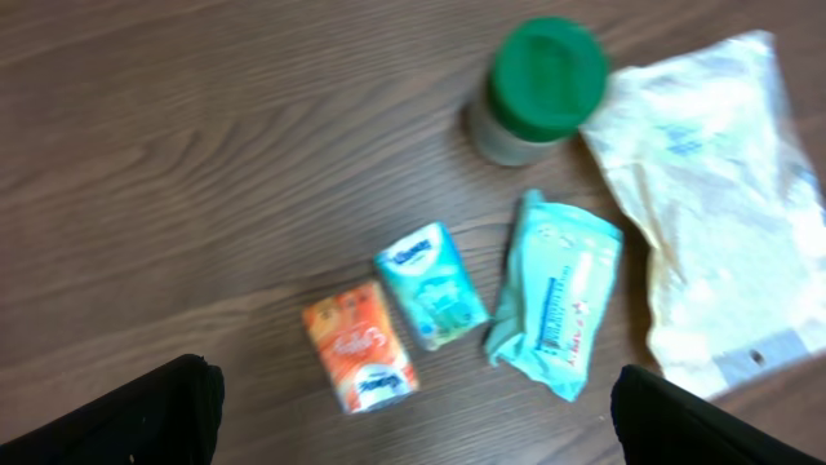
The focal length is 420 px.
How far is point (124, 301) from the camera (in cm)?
28.2
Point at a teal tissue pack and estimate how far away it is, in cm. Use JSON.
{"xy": [420, 265], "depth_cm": 26.8}
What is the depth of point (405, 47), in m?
0.312
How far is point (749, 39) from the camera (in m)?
0.294
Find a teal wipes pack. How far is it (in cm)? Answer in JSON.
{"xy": [565, 246], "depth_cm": 28.4}
